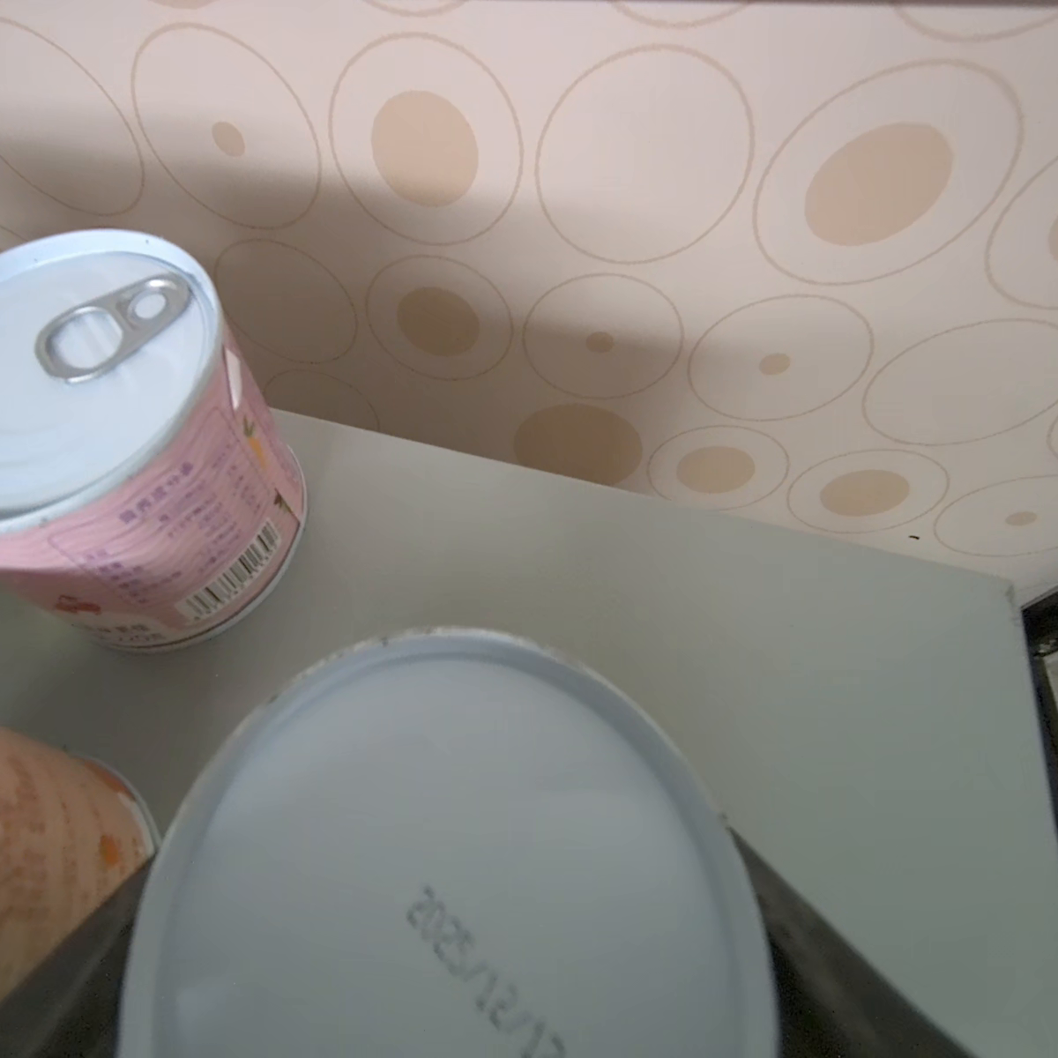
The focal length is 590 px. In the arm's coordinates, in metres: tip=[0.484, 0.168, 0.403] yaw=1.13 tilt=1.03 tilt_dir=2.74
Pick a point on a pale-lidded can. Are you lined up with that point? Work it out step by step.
Pale-lidded can: at (60, 428)
Going straight down, the gripper lands at: (456, 876)
Error right in the image ≈ -0.073 m
Error up in the image ≈ 0.067 m
Image right, in the arm's axes = (cos(yaw), sin(yaw)) = (cos(1.13), sin(1.13)) = (0.427, 0.904)
Image up, in the arm's axes = (-sin(yaw), cos(yaw)) = (-0.904, 0.427)
Move = error right * image right + error up * image up = -0.073 * (0.427, 0.904) + 0.067 * (-0.904, 0.427) = (-0.092, -0.037) m
New position = tip + move = (0.484, 0.168) + (-0.092, -0.037) = (0.392, 0.131) m
Distance to move = sqrt((-0.092)^2 + (-0.037)^2) = 0.099 m
Lined up (within 0.02 m)? 0.099 >= 0.02, so no
